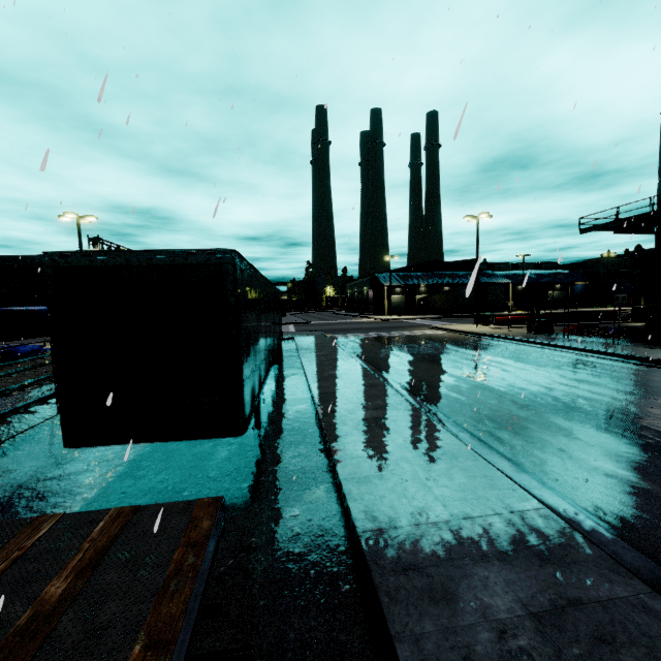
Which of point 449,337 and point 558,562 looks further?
point 449,337

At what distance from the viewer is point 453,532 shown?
3893 millimetres

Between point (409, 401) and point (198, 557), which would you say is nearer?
point (198, 557)

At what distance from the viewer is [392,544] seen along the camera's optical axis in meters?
3.73

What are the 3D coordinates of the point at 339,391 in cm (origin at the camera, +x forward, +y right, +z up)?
(1014, 27, -189)

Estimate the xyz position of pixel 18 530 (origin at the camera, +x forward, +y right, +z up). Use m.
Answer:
(2.43, -2.30, -1.47)

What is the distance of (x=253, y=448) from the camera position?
741cm

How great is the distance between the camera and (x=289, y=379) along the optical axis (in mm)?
14062

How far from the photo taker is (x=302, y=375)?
14.8 m

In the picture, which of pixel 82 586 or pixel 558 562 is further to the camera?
pixel 558 562

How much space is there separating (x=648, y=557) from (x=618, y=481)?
194cm

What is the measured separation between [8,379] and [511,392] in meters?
19.2

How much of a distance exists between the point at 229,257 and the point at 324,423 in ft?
14.3

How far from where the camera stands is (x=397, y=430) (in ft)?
23.0

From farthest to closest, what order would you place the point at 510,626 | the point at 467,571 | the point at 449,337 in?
the point at 449,337, the point at 467,571, the point at 510,626

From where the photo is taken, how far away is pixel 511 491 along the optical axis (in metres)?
4.68

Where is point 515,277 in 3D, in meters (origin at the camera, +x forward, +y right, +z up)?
(70.69, 39.65, 11.38)

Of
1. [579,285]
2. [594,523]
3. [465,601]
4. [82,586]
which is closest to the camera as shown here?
[82,586]

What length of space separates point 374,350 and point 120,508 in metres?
18.0

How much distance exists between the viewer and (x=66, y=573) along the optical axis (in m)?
2.00

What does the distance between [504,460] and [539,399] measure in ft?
17.1

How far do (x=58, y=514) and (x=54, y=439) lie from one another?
730cm

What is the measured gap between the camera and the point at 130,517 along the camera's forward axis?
251 cm
